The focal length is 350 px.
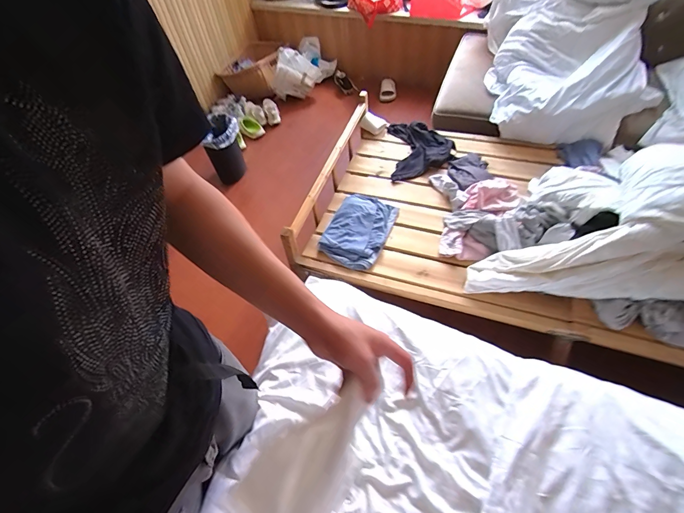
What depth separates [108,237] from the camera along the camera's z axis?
0.250 meters

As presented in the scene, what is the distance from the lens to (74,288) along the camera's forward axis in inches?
8.59

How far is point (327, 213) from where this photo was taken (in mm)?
1544

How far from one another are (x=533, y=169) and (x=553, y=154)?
157mm

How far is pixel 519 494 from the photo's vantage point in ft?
2.345

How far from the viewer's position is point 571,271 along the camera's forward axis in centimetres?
113.5

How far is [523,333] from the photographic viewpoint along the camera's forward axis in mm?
1197

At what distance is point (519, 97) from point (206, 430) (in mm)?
1908

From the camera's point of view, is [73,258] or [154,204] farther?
[154,204]

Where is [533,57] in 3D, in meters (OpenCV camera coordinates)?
(0.978, -1.014, 1.805)

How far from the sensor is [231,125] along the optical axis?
6.817ft

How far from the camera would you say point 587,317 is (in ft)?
3.784

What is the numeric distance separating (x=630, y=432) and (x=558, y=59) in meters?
1.829

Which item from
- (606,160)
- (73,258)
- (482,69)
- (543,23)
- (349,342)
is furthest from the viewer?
(482,69)

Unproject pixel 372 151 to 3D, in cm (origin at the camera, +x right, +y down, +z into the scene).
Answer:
(15.6, -53.2, 179.8)

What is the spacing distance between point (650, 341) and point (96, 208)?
1.451 meters

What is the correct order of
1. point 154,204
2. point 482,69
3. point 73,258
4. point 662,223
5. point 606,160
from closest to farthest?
point 73,258 → point 154,204 → point 662,223 → point 606,160 → point 482,69

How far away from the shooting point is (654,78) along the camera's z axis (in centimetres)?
208.3

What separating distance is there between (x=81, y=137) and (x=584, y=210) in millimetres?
1526

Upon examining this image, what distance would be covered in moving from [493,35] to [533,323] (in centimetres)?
186.2

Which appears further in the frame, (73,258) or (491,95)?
(491,95)

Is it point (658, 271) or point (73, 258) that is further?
point (658, 271)

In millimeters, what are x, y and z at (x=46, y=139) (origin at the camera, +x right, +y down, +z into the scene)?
(-169, -67, 202)
